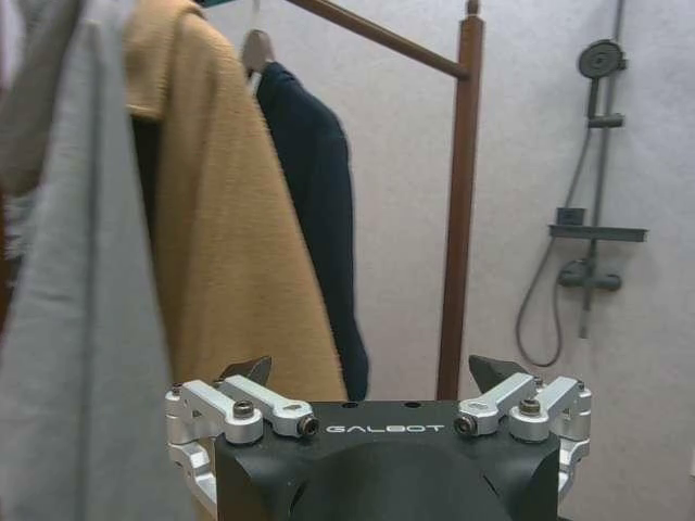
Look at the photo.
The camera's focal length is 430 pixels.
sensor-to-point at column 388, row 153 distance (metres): 1.78
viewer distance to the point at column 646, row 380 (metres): 1.39
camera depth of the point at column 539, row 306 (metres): 1.54
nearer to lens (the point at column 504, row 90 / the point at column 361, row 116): point at column 504, row 90
